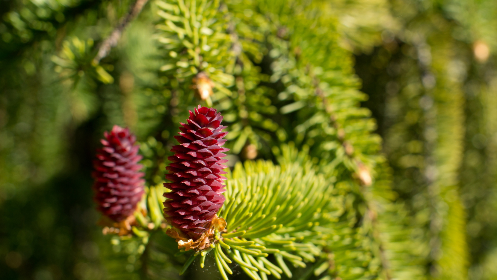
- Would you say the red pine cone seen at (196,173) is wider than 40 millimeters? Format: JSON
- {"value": false}
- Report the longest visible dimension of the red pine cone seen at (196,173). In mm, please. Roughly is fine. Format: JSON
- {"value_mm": 43}
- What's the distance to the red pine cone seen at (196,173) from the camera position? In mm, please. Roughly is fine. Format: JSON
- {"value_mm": 133}
